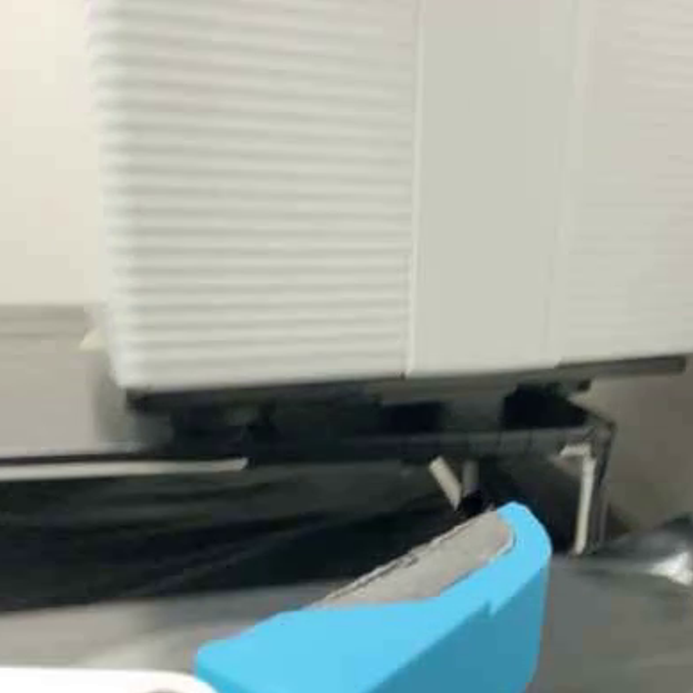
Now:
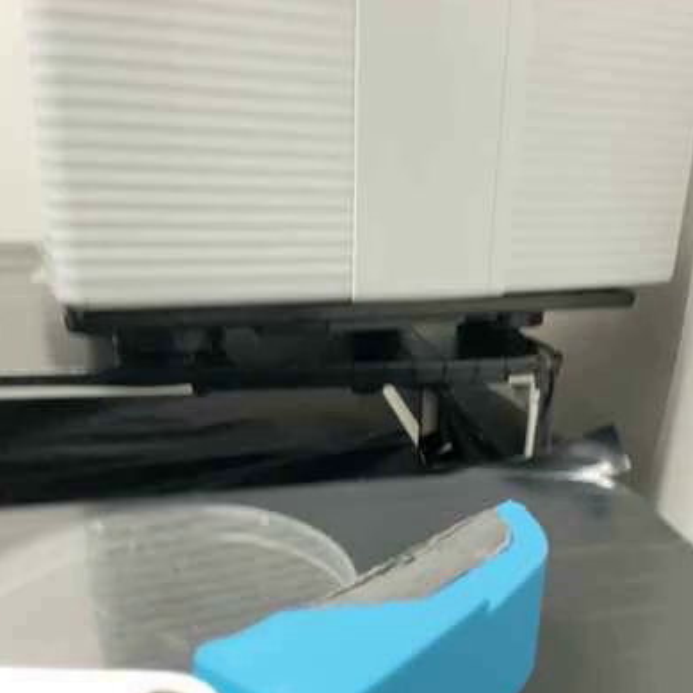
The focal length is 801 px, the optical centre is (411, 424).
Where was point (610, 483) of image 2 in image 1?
[687, 579]
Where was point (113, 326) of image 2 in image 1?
[170, 406]
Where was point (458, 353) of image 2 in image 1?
[508, 423]
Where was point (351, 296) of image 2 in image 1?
[406, 372]
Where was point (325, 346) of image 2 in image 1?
[375, 418]
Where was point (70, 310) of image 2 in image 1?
[129, 393]
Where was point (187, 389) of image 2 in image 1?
[242, 463]
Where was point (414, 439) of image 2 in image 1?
[454, 500]
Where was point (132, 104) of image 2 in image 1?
[195, 191]
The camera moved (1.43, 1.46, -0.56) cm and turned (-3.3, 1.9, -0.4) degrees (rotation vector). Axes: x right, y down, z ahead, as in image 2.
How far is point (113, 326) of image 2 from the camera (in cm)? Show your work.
Match in image 1: (170, 406)
Lens distortion: small
Corrected for the turn = (170, 406) rotated by (3.3, -1.9, 0.4) degrees = (140, 357)
Shift in y = 357 - 326 = 31 px
Pixels from centre = 357 - 424 = -67 px
Depth = (focal length × move down - pixels from centre × move ahead) / shift = (801 × 1.46 - (-67) × (-0.56)) / 31 = (1169.46 - 37.52) / 31 = 1131.94 / 31 = 36.5 cm
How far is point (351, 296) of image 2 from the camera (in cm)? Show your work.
Match in image 1: (406, 372)
Lens distortion: small
Corrected for the turn = (406, 372) rotated by (3.3, -1.9, 0.4) degrees = (380, 325)
Shift in x = 380 - 351 = 29 px
Pixels from centre = 380 - 411 = -31 px
Depth = (focal length × move right - pixels from centre × move ahead) / shift = (801 × 1.43 - (-31) × (-0.56)) / 29 = (1145.43 - 17.36) / 29 = 1128.07 / 29 = 38.9 cm
